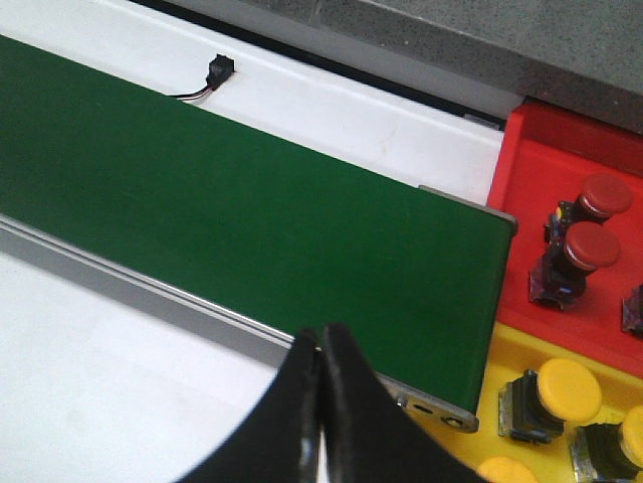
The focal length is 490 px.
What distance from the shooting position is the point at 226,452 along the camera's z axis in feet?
0.224

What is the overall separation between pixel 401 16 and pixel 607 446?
1.234 feet

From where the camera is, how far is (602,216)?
0.385 meters

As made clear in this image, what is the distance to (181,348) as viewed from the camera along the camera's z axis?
1.207ft

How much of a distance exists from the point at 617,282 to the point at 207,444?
36.0cm

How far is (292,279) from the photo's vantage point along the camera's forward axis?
33.1 centimetres

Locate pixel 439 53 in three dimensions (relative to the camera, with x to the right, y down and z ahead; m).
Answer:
(0.114, -0.166, 0.470)

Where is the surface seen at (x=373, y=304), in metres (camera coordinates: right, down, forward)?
(0.036, 0.049, 0.326)

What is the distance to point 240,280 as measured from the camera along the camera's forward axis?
1.072ft

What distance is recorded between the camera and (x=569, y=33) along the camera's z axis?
46.4 cm

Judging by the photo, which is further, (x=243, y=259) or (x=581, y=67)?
(x=581, y=67)

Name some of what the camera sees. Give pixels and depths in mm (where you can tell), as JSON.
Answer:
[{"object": "wire", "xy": [218, 68]}, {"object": "red tray", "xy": [563, 176], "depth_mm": 490}, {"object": "yellow tray", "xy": [522, 352], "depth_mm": 366}]

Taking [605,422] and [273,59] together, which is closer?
[605,422]

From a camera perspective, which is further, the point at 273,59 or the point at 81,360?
the point at 273,59

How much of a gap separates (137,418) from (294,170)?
0.679 ft

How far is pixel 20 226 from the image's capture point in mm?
336

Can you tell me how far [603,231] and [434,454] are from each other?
0.354 m

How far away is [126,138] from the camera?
1.254 ft
